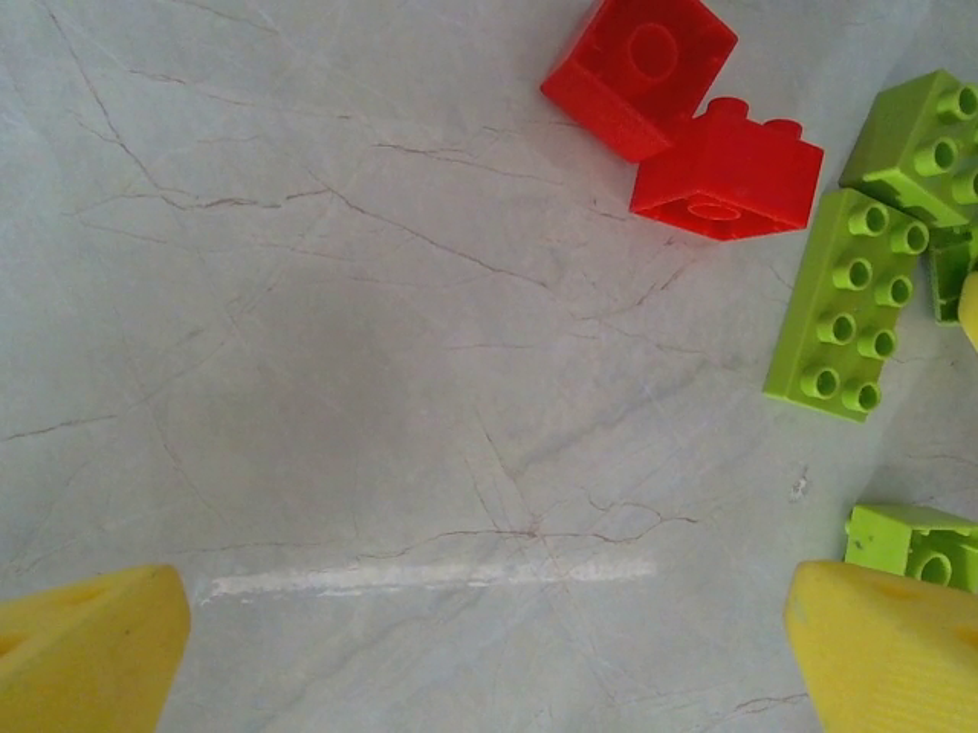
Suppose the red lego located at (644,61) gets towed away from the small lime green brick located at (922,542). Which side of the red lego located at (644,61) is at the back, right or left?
right

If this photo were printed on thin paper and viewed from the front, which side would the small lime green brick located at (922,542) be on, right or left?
right

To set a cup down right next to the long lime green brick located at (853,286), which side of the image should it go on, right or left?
right

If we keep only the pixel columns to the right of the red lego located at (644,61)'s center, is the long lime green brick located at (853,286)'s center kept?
yes

